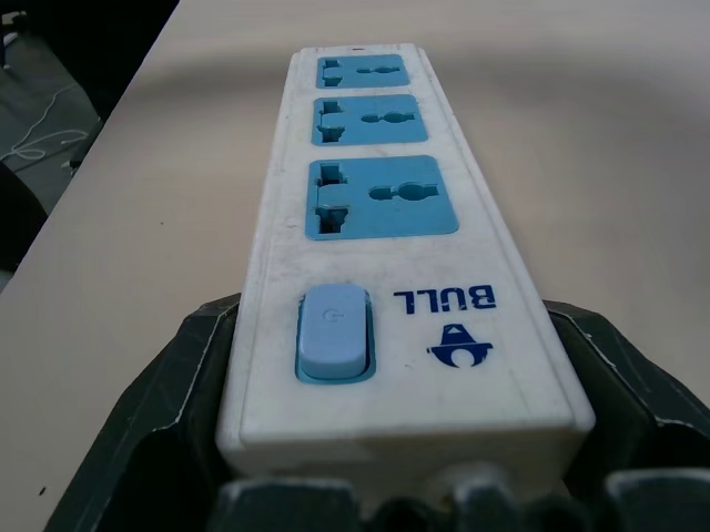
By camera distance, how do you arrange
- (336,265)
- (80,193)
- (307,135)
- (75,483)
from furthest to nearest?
1. (80,193)
2. (307,135)
3. (336,265)
4. (75,483)

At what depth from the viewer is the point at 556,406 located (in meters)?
0.062

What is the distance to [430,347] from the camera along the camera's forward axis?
6.8 cm

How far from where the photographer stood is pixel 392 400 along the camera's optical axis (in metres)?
0.063

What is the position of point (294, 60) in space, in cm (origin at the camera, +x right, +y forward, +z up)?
(-2.2, 17.2, 8.1)

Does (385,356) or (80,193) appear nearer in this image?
(385,356)

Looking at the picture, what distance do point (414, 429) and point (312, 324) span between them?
2.2 cm

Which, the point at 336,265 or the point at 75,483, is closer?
the point at 75,483

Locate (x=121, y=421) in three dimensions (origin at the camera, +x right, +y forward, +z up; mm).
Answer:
(-31, 59, -21)

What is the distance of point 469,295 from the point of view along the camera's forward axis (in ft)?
0.246

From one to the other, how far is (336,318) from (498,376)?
1.02 inches

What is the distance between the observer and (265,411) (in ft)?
0.204

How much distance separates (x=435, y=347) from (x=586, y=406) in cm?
2.3

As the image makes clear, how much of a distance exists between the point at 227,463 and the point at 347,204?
0.189 ft

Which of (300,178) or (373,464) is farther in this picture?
(300,178)

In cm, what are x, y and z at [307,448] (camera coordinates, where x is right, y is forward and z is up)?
(-0.6, 6.1, -2.6)

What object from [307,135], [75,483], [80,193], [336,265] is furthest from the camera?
[80,193]

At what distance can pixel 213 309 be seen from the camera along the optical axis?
8.0cm

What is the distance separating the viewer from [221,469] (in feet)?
0.205

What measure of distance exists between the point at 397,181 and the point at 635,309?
7.8 centimetres

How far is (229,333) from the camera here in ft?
0.248

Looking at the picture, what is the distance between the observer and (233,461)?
0.200 feet

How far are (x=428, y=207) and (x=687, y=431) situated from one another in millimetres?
58
